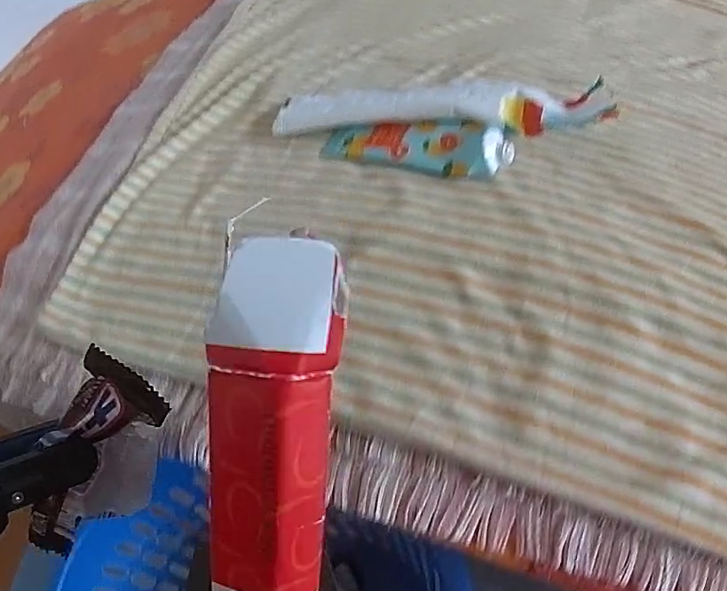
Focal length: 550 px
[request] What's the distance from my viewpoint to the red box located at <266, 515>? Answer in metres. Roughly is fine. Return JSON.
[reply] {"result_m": 0.07}
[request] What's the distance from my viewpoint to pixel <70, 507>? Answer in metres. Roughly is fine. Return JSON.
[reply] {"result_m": 0.18}
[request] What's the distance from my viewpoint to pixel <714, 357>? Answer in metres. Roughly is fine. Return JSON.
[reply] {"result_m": 0.20}
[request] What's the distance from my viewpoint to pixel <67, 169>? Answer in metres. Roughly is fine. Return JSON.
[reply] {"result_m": 0.41}
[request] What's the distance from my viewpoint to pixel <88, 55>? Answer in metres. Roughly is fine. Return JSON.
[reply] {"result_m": 0.59}
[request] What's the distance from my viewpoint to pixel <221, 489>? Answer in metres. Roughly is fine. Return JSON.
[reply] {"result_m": 0.08}
